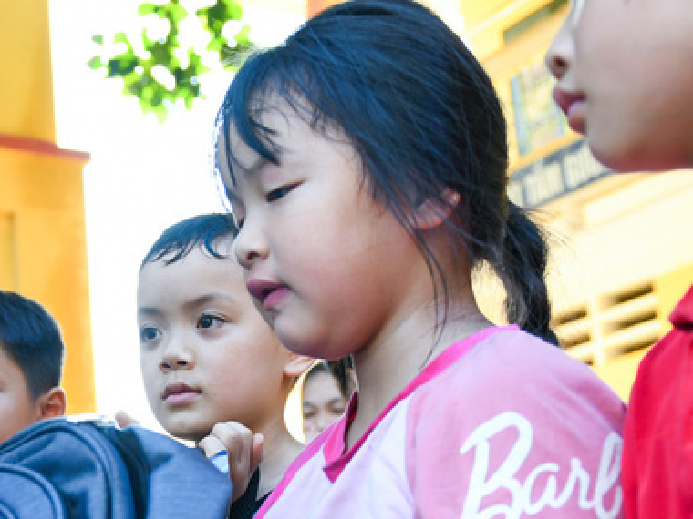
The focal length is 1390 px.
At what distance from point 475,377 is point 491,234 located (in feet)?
1.05

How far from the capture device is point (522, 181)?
1208 cm

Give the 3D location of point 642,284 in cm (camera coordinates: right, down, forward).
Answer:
(226, 22, 1162)

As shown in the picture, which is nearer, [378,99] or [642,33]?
[642,33]

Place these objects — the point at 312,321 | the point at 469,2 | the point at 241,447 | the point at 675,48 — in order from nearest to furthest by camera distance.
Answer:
1. the point at 675,48
2. the point at 312,321
3. the point at 241,447
4. the point at 469,2

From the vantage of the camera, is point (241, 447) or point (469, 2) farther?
point (469, 2)

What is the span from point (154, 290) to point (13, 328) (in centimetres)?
41

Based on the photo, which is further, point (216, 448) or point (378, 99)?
point (216, 448)

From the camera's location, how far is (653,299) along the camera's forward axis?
11.5m

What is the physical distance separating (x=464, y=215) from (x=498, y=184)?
0.06 metres

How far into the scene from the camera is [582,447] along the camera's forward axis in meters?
1.27

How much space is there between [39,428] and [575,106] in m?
0.59

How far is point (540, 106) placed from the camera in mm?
11980

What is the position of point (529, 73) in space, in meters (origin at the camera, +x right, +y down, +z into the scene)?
(1.44, -1.50, 12.03)

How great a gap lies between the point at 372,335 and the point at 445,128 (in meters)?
0.23

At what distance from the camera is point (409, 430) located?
1349mm

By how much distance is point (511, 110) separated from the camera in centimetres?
1202

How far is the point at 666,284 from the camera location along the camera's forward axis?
11339 mm

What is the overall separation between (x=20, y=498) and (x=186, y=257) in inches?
54.9

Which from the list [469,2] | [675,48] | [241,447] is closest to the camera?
[675,48]

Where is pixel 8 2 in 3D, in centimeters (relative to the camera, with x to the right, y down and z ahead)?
(-235, -181, 962)

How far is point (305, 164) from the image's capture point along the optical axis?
59.1 inches

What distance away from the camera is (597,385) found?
1.36 metres
